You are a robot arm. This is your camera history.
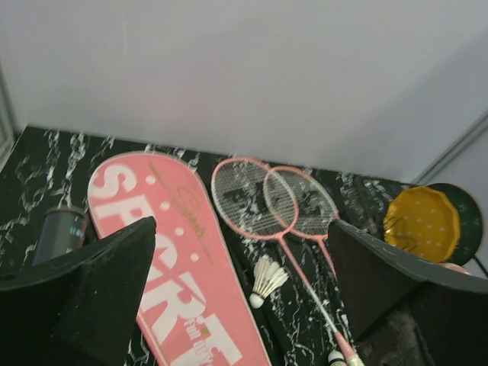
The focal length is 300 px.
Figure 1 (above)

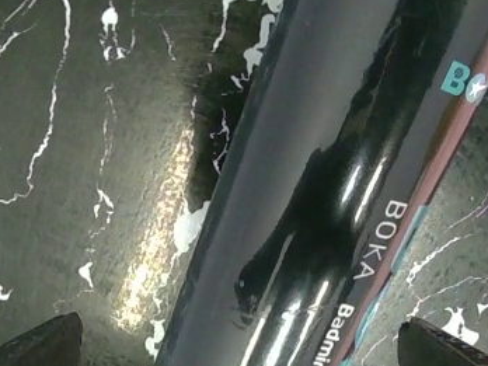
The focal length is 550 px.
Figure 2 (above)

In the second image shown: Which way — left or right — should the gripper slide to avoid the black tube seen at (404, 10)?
Left.
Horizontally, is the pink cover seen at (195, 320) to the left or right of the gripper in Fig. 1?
Left.
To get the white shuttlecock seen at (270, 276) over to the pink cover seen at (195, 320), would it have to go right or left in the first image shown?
Left.
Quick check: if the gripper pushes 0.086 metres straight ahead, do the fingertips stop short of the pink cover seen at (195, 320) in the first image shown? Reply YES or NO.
NO.
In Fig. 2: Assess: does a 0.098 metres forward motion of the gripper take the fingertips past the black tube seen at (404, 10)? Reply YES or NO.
YES.
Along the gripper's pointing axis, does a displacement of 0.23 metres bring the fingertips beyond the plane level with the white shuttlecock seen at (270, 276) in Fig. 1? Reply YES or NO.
YES.
